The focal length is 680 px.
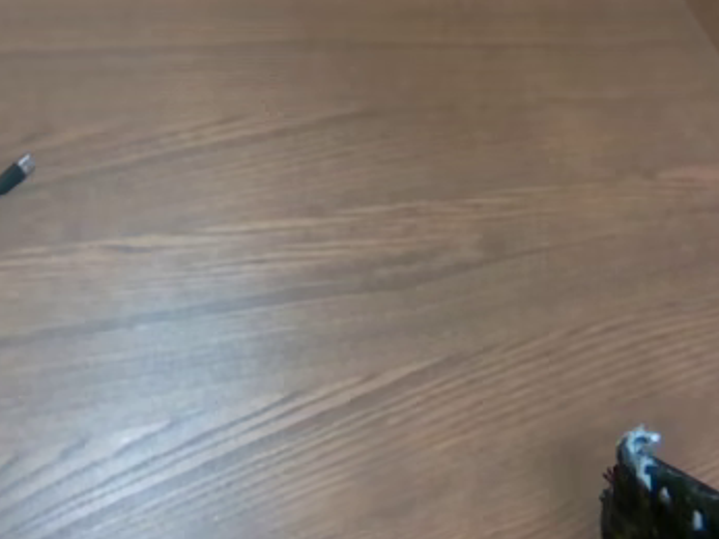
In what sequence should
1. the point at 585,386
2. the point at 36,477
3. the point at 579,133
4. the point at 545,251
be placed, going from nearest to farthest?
1. the point at 36,477
2. the point at 585,386
3. the point at 545,251
4. the point at 579,133

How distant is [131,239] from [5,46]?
23.3cm

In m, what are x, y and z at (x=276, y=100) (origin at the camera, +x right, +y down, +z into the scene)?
(-0.088, -0.178, 0.698)

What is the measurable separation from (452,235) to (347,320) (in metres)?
0.161

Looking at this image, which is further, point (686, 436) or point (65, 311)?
point (686, 436)

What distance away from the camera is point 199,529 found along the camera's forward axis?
0.511 metres

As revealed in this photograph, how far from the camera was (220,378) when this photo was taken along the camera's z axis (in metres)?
0.563

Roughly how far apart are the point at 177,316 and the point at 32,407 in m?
0.136

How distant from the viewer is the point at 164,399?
53.8 centimetres

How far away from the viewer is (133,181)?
601 mm

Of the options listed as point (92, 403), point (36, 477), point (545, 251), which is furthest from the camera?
point (545, 251)

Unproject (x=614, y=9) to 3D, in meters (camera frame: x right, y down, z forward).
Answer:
(0.364, -0.375, 0.994)

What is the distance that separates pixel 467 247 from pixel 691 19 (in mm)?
627

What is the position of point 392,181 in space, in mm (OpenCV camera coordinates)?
(33, -93, 716)

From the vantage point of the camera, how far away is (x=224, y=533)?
20.39 inches

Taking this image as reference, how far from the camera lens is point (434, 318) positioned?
0.668 metres

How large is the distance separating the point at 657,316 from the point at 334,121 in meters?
0.416

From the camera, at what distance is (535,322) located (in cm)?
71.3

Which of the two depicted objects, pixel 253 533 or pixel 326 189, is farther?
pixel 326 189

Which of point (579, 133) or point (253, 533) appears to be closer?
point (253, 533)

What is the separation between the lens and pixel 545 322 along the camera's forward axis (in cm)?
71.9

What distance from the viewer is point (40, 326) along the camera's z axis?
1.705 feet

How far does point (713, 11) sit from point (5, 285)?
105.0 centimetres
